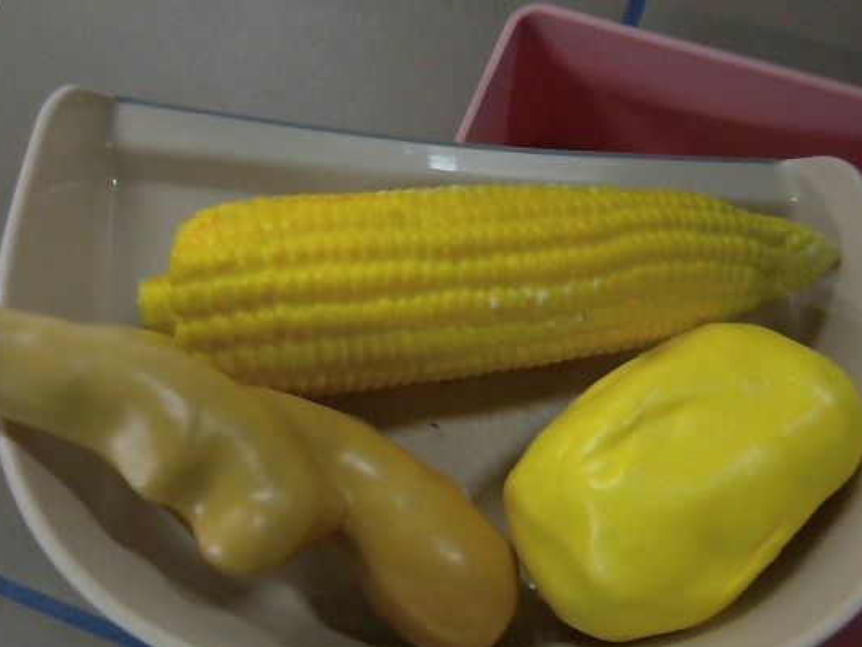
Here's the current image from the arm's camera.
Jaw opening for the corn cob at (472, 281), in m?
My estimate is 0.05 m.

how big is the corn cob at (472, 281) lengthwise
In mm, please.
My estimate is 182 mm.

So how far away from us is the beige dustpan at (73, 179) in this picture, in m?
Roughly 0.20 m from the viewpoint.

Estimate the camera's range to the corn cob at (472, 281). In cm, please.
Roughly 17 cm from the viewpoint.

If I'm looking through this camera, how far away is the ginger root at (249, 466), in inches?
Looks like 6 in.

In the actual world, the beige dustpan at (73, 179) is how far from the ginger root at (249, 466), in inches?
approx 4 in

